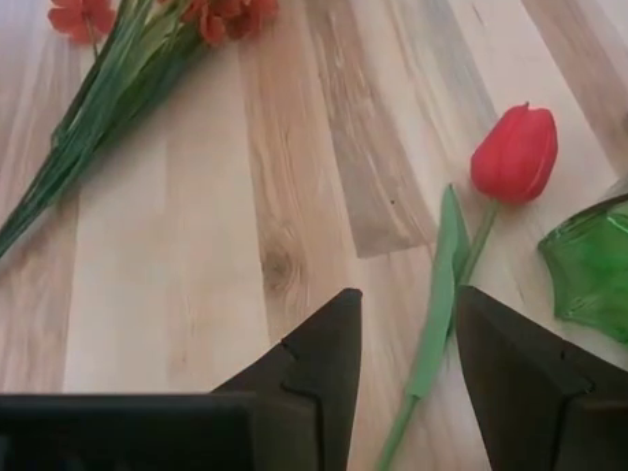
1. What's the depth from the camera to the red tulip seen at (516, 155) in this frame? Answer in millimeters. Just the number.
189
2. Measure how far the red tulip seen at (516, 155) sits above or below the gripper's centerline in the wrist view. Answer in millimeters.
up by 17
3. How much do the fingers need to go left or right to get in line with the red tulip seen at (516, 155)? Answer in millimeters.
right by 54
